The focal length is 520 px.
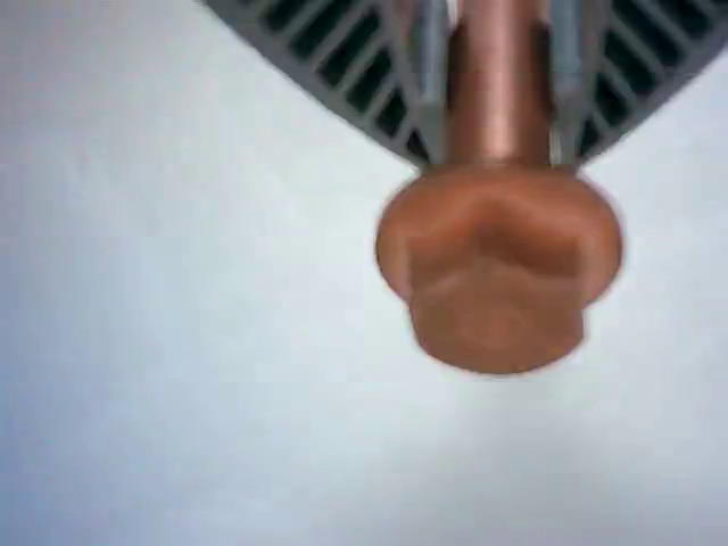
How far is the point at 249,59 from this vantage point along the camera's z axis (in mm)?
126

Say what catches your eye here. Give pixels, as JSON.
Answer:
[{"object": "bolt", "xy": [499, 267]}]
